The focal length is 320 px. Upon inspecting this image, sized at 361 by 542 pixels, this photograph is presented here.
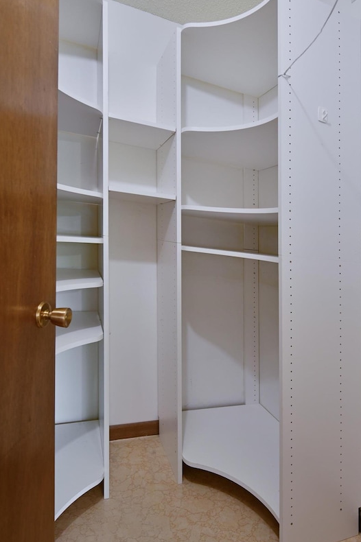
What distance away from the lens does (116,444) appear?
191 centimetres

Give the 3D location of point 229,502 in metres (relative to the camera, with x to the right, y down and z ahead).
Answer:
(0.23, 1.07, 1.52)

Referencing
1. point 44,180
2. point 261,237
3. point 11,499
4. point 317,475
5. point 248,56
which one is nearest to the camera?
point 11,499

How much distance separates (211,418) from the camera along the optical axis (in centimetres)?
193

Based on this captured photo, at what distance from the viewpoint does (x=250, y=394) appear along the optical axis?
2109mm

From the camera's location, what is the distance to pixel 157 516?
142 centimetres

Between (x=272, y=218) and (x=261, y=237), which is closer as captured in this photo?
(x=272, y=218)

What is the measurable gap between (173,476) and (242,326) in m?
0.92

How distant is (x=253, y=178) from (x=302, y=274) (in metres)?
1.01

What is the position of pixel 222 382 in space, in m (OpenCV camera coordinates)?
(0.27, 0.71, 2.07)

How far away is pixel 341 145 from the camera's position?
1290mm

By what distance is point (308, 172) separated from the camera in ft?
4.00

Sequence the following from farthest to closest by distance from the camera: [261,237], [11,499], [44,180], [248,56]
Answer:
[261,237], [248,56], [44,180], [11,499]

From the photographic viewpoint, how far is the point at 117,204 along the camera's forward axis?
187cm

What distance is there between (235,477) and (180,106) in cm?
175

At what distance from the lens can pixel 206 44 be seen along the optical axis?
1564 mm

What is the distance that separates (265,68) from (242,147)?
0.49 meters

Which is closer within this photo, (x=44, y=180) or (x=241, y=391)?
(x=44, y=180)

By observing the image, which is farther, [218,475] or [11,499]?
[218,475]

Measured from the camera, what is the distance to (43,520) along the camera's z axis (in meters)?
0.78

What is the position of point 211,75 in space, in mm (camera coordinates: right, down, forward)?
(182, -1165, 1851)

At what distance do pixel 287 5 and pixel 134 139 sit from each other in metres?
0.92

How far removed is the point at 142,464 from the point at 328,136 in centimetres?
183
